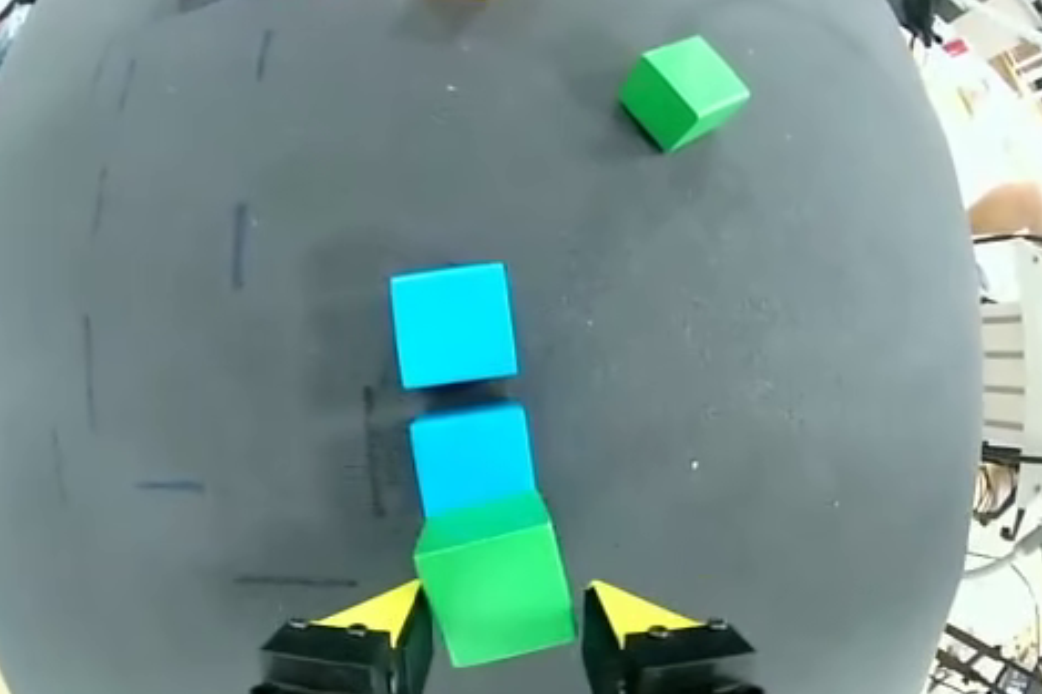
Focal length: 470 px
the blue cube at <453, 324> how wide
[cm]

3.0 centimeters

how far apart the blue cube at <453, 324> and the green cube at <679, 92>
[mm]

106 millimeters

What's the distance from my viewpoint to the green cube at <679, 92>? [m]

0.117 meters

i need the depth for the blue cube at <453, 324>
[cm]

11.8 centimeters

